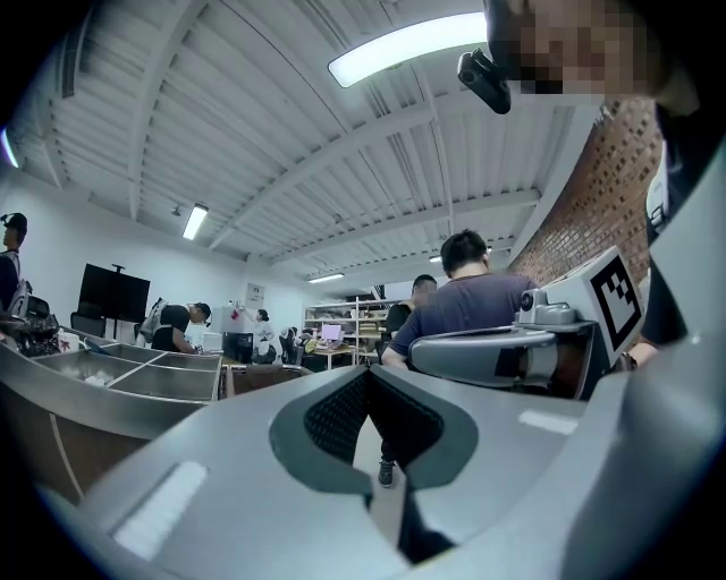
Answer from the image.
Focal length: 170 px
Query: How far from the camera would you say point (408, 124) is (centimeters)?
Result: 136 cm.
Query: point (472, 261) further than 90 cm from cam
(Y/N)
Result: N.
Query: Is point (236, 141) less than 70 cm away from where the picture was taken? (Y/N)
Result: N.
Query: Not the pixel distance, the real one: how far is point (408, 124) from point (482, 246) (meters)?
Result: 1.65 m.
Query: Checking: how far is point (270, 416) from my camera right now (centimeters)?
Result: 5 cm.
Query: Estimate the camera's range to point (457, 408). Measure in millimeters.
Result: 53 mm.
